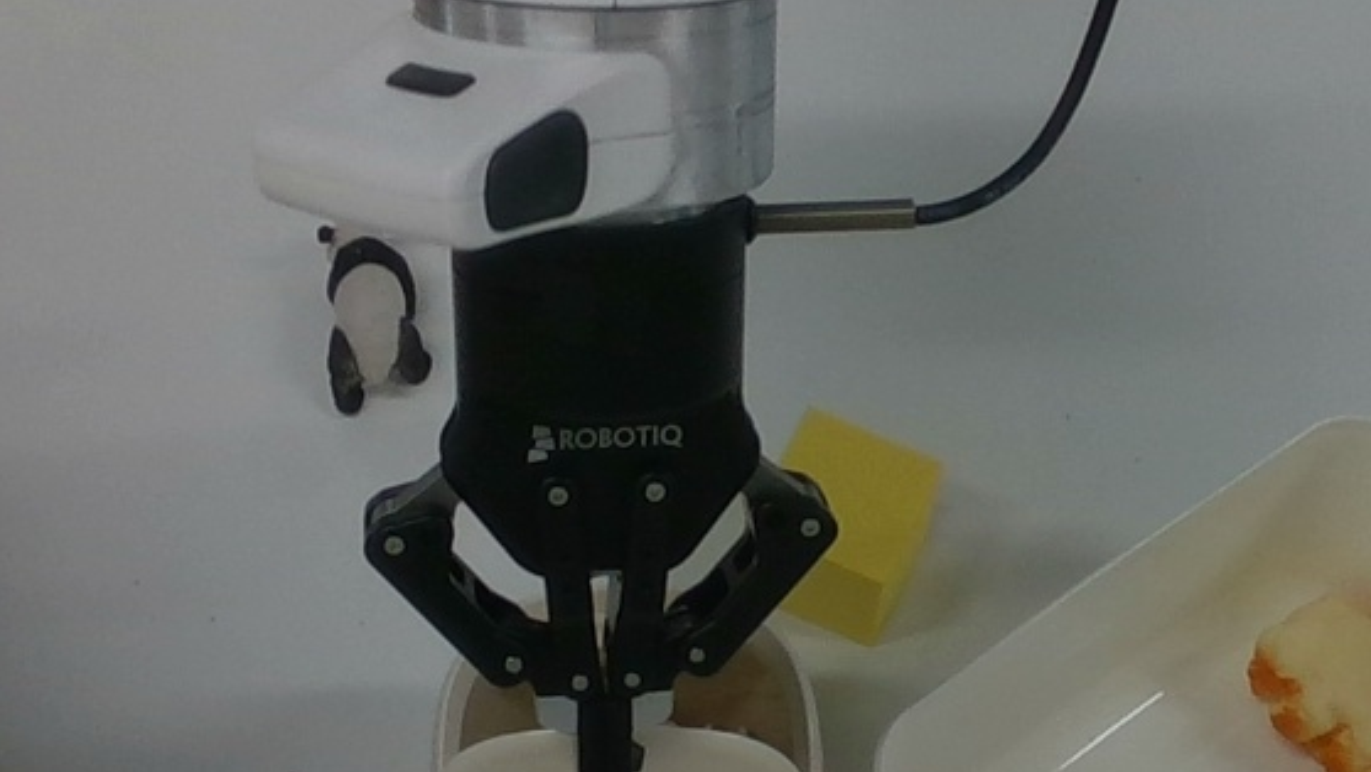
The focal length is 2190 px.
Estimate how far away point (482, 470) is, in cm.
56.5
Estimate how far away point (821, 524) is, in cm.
58.6
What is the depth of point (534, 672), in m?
0.60
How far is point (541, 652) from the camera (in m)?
0.59
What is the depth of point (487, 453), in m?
0.56
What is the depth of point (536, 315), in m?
0.53
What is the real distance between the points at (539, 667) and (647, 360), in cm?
10.4
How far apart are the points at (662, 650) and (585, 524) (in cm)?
4.5
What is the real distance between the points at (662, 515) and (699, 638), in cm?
4.2
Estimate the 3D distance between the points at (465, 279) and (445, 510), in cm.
6.7
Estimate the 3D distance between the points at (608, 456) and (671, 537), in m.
0.03
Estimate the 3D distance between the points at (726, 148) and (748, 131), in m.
0.009
